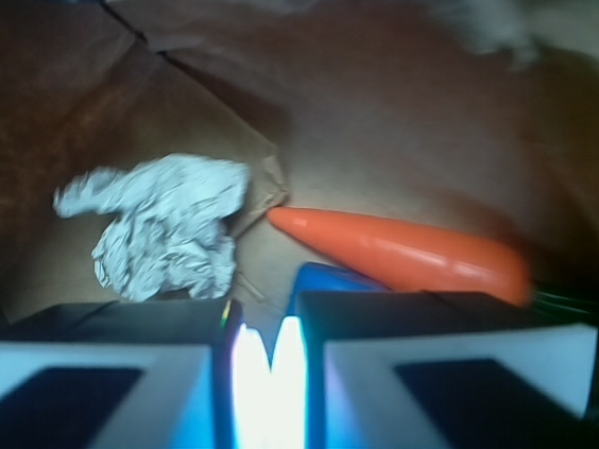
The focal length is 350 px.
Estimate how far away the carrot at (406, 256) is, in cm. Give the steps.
Actual size ~ 8.7 cm
Endpoints: (295, 238), (529, 277)
Apparent size = sqrt((529 - 295)**2 + (277 - 238)**2) = 237 px
Depth = focal length * actual size / apparent size = 350 * 8.7 / 237 = 12.8 cm
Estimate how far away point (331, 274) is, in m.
0.127
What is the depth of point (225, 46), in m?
0.148
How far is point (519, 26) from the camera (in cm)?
6.1
